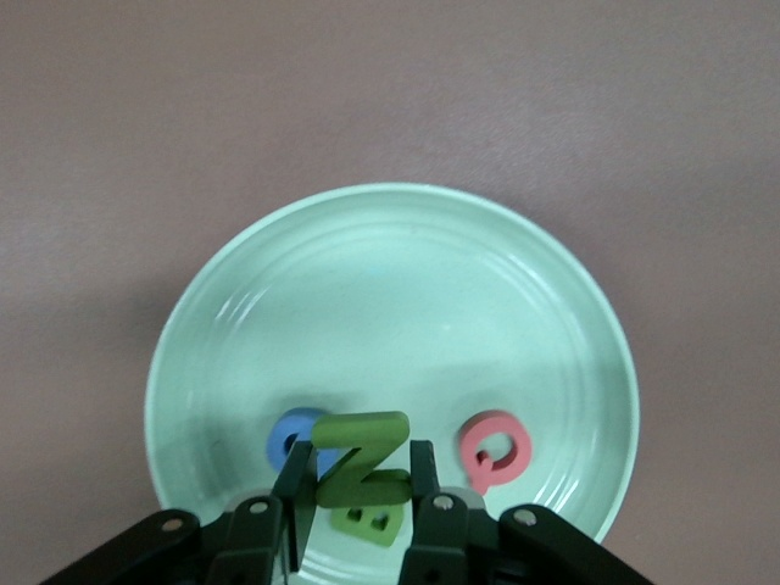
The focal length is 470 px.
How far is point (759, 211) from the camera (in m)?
0.204
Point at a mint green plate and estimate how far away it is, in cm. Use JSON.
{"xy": [421, 301], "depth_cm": 20.4}
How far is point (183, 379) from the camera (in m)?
0.194
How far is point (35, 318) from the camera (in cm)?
20.6
